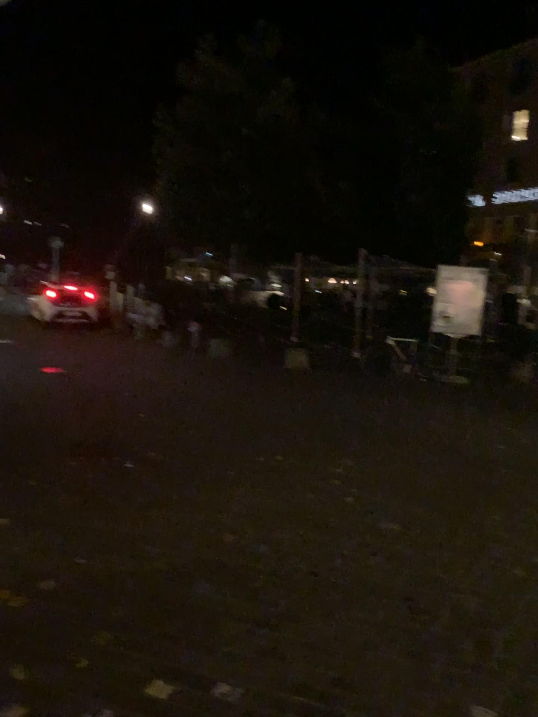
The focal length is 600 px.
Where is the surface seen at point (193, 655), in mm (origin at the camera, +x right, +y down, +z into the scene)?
(-324, 1325, 2598)

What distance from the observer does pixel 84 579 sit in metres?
3.23

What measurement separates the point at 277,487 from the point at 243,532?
1.01 metres

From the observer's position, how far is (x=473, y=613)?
307 centimetres

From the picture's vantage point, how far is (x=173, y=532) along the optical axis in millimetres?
3943

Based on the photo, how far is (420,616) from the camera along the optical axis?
118 inches

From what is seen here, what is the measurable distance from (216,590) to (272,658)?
0.63 m

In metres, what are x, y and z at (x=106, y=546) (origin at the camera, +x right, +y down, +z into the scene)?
(-0.99, 1.20, 3.67)

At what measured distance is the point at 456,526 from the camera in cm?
423

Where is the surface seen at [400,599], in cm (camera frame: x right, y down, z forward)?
(70, 132, 316)

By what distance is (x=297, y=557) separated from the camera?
3637mm

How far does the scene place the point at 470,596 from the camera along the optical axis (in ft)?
10.6

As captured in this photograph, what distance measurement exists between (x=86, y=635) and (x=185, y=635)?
1.44 feet

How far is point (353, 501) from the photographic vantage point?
4.68 m

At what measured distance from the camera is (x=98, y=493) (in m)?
4.62
